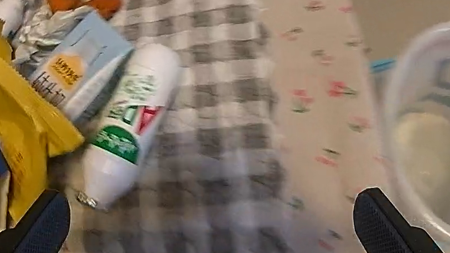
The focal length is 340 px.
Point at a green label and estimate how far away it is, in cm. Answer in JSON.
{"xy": [113, 139], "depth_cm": 20.3}
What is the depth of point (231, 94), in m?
0.240
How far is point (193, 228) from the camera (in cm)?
20.7
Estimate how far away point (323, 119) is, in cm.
22.5
